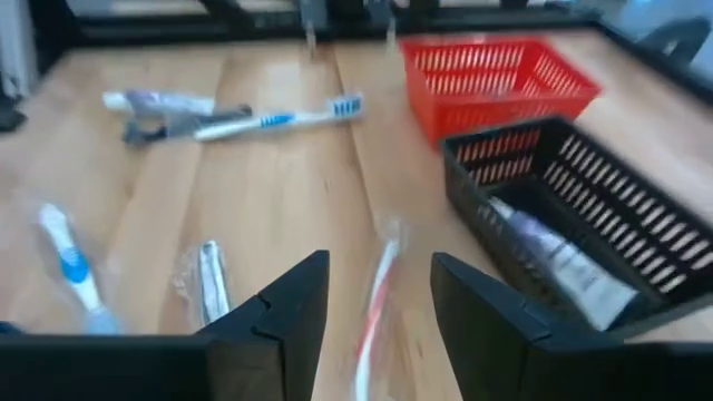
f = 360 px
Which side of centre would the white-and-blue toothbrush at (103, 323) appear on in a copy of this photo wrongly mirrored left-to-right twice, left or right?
Left.
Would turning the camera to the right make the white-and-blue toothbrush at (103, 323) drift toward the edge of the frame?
Yes.
